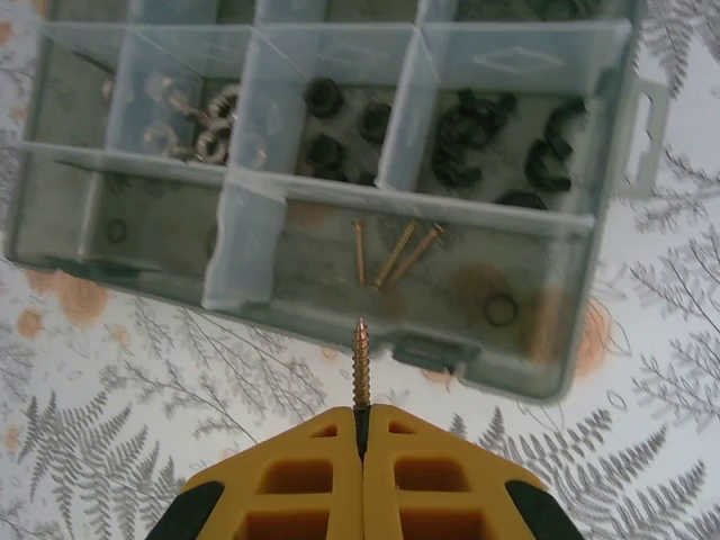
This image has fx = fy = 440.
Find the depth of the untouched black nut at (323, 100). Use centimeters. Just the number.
23.3
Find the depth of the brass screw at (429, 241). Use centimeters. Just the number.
21.9
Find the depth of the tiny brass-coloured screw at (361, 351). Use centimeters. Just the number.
8.8
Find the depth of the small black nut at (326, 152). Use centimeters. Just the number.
23.0
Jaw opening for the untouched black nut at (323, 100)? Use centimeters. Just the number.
1.9
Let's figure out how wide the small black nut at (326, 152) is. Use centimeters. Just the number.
2.0
